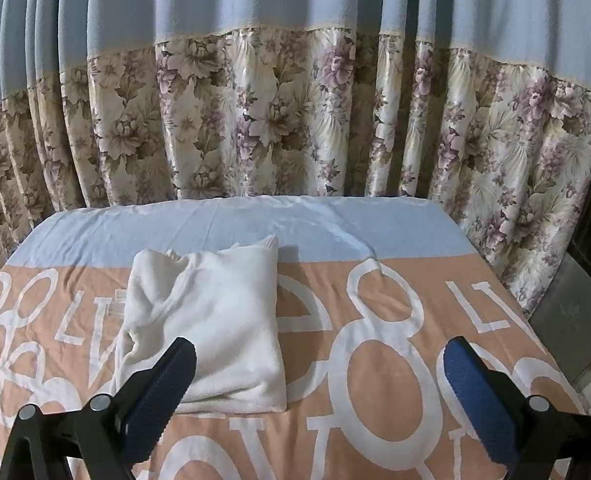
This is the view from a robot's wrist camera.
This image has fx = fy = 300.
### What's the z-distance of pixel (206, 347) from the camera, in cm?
28.7

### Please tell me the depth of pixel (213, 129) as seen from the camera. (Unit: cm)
82.5

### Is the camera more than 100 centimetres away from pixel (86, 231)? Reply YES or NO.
NO.

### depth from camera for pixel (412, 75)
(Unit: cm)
65.0

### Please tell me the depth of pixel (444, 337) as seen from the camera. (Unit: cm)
34.4

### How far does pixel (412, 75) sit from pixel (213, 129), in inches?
22.5

